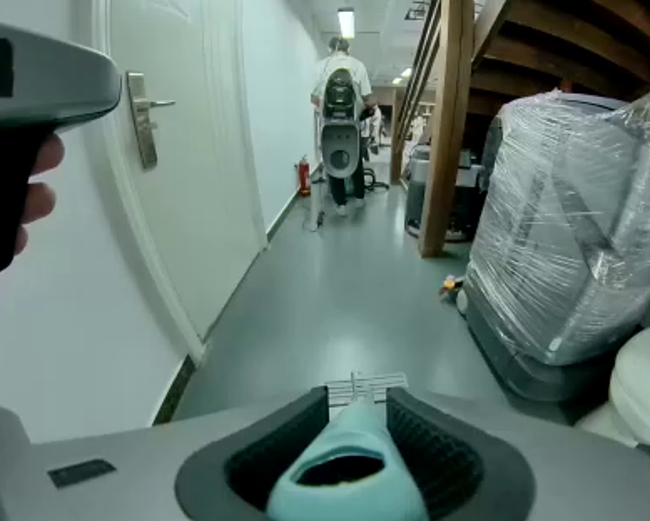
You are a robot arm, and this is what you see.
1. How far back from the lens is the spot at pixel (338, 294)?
It's about 66.1 in away.
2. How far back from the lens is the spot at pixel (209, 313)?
It's about 56.7 in away.
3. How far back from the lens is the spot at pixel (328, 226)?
It's about 104.3 in away.
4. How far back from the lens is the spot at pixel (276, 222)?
It's about 103.9 in away.
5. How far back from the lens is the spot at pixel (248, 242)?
It's about 77.7 in away.
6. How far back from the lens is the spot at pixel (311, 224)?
It's about 106.8 in away.
